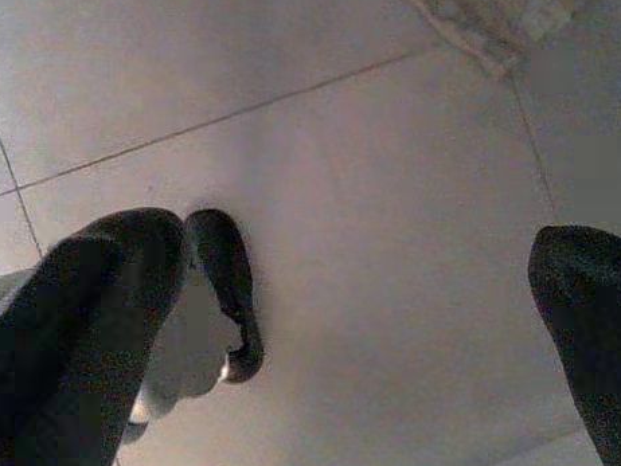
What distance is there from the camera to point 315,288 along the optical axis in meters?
0.608

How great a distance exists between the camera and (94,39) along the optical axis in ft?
1.901

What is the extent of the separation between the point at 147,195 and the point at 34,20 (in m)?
0.225

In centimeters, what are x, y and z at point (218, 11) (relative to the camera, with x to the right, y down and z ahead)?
(-10.0, -24.2, 57.8)

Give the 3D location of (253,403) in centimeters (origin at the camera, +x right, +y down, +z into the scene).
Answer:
(-6.3, 18.8, 61.8)

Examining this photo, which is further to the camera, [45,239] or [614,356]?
[45,239]

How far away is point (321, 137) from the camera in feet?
1.936

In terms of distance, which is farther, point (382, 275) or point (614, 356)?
point (382, 275)

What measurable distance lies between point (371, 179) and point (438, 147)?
8.2 centimetres

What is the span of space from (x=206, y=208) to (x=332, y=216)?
0.139m

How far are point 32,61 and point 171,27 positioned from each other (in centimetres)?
15.5

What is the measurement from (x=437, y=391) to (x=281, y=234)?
0.808ft

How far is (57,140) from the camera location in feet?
1.942

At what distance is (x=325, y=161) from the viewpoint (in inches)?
23.35

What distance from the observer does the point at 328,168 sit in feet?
1.948

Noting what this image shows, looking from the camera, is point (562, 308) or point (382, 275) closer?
point (562, 308)

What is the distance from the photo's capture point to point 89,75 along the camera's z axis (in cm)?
58.4

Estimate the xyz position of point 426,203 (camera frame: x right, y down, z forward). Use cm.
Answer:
(12.8, -3.3, 59.7)

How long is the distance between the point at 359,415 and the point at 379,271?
0.534 ft

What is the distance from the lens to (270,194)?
59.7 centimetres

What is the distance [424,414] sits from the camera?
2.033ft
